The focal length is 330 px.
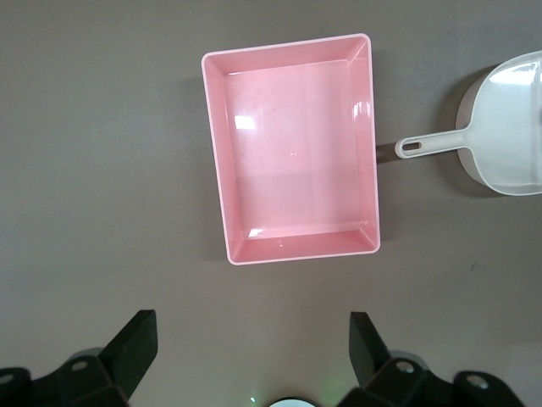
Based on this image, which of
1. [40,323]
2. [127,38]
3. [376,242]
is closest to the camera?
[376,242]

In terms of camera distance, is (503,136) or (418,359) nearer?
(503,136)

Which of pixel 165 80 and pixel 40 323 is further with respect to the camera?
pixel 40 323

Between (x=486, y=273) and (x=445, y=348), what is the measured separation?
171 millimetres

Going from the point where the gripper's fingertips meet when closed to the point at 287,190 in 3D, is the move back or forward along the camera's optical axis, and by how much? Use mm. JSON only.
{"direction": "forward", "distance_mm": 435}

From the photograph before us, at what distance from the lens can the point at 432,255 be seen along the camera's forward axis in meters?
0.617

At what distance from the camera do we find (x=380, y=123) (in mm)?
573

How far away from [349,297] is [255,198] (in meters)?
0.264

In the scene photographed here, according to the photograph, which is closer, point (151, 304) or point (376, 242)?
point (376, 242)

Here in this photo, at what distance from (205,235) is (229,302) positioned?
0.466 feet

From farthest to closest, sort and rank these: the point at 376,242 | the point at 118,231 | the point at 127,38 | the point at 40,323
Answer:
the point at 40,323 > the point at 118,231 > the point at 127,38 > the point at 376,242

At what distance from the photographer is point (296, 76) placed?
56.0 cm

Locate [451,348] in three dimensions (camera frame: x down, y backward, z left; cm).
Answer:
(28.4, -65.2, -35.7)

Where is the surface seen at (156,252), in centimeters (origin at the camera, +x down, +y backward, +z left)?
(8.6, -62.7, 22.5)

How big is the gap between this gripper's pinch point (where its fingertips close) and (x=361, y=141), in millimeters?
440

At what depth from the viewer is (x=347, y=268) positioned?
0.626 meters

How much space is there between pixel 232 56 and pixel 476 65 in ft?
1.345

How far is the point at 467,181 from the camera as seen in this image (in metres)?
0.589

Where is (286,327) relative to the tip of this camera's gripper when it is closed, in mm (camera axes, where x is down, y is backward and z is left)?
(177, -488, -36)

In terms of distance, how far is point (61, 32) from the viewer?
0.556 meters

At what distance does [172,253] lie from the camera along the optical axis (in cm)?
62.7

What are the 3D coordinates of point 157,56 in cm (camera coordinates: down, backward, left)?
(-25.9, -56.0, 20.0)

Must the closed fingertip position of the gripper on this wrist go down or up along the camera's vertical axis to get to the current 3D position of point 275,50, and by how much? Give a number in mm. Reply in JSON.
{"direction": "up", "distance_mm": 290}

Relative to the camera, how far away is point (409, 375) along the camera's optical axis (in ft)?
0.328

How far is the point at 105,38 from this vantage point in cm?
55.6

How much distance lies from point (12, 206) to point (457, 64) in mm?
845

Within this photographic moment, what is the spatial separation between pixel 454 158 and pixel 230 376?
608mm
